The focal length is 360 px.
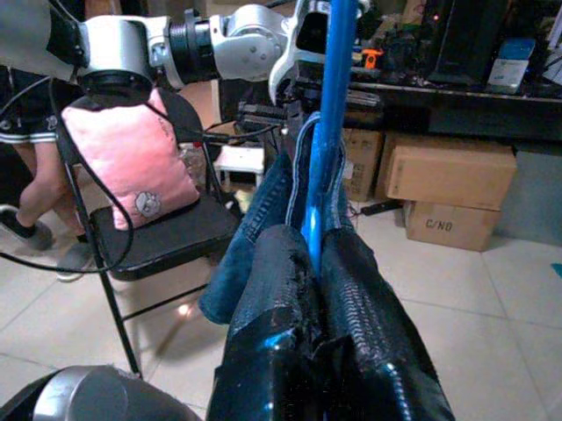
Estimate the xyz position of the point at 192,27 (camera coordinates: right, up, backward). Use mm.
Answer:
(-81, 165, -328)

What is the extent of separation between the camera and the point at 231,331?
65mm

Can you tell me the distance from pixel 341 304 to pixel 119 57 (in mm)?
326

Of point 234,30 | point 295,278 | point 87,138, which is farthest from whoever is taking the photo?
point 87,138

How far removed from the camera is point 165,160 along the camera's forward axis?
992 millimetres

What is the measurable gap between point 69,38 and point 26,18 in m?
0.03

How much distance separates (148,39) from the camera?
1.070 feet

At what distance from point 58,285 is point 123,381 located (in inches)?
46.79

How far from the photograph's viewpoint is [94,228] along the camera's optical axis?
103.1 cm

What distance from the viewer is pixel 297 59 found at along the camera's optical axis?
0.27 m

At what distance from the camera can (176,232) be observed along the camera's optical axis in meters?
0.99

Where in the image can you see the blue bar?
(333, 105)

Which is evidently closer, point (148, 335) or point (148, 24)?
point (148, 24)

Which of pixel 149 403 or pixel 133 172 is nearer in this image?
pixel 149 403

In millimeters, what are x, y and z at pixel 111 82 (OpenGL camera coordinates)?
(-150, 110, -315)

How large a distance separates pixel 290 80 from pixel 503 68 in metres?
1.27

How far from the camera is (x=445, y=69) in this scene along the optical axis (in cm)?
116.4

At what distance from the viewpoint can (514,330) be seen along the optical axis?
113.6 cm
